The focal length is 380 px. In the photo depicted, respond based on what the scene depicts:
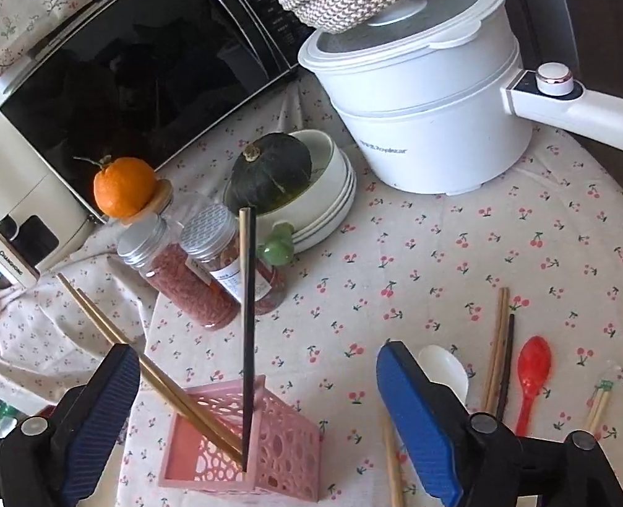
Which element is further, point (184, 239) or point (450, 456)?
point (184, 239)

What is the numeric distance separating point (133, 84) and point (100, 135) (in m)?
0.086

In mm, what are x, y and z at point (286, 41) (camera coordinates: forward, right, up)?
(495, -29, 309)

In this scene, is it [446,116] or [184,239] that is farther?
[184,239]

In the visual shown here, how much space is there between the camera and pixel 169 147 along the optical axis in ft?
1.677

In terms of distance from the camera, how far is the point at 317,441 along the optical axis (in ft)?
0.918

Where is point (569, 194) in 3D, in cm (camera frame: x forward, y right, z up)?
(31.0, 25.7, 5.5)

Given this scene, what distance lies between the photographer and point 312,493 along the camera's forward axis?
24.7cm

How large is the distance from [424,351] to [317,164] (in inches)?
9.50

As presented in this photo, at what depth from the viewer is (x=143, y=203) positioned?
1.398 ft

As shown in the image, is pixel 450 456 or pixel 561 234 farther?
pixel 561 234

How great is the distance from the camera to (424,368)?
286mm

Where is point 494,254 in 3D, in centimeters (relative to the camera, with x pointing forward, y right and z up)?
(32.0, 16.8, -0.1)

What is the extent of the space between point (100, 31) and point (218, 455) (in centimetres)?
51.0

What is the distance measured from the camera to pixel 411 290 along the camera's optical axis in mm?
342

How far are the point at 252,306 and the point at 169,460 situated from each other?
13.1 centimetres

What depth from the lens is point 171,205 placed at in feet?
1.464

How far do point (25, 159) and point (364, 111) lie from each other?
0.545 metres

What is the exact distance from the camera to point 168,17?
0.413 meters

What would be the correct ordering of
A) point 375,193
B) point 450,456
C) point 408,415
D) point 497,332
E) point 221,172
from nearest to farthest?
point 450,456 → point 408,415 → point 497,332 → point 375,193 → point 221,172

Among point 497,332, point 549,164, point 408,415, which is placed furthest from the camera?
point 549,164

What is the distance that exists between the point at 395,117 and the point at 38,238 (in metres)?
0.583

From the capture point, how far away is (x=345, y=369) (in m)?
0.320
